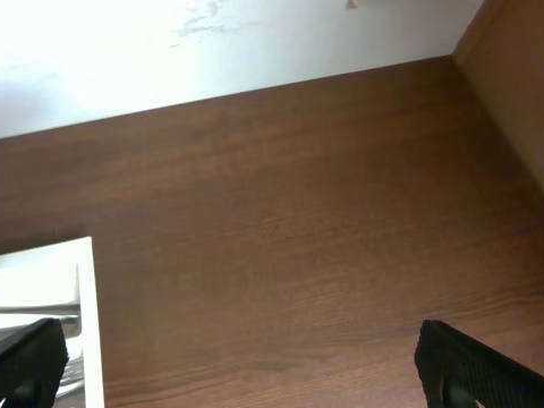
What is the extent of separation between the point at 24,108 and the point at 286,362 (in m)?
0.50

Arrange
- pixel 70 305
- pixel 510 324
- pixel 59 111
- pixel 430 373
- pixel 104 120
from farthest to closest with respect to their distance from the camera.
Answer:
pixel 104 120 → pixel 59 111 → pixel 510 324 → pixel 70 305 → pixel 430 373

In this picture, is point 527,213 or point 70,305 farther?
point 527,213

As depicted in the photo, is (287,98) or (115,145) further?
(287,98)

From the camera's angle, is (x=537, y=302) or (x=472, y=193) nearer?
(x=537, y=302)

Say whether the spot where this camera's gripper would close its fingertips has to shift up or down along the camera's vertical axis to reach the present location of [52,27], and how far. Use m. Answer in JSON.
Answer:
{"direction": "up", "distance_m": 0.243}

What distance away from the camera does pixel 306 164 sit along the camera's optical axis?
55.5 cm

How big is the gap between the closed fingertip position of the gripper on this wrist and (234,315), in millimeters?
375

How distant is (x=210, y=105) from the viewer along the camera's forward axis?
59.0cm

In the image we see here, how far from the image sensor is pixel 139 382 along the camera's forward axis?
410 millimetres

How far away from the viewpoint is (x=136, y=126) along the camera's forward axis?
0.56 meters

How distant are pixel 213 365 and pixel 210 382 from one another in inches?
0.73

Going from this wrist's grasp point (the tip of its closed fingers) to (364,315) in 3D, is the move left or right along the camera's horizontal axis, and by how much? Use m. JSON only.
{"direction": "right", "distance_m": 0.122}

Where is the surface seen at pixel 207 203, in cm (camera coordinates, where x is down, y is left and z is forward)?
(-0.1, 9.1, 51.5)

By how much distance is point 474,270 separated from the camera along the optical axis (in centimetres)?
50.5

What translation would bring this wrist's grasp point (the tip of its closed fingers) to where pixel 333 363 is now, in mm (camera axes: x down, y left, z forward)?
(152, -81, 345)

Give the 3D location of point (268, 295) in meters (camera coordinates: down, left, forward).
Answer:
(0.115, 0.006, 0.467)

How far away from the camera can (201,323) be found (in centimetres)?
44.4

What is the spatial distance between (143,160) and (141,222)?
10.2 centimetres

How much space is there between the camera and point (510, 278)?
504 millimetres

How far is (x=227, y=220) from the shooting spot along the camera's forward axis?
1.661 ft

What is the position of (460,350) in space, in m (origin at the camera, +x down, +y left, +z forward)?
(0.031, -0.039, 0.081)

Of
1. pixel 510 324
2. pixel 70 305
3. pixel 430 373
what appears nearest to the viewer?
pixel 430 373

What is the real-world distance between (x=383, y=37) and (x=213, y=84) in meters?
0.28

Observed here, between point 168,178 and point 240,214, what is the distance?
0.12m

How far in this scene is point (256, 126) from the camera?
57.9cm

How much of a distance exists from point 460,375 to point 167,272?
0.43 meters
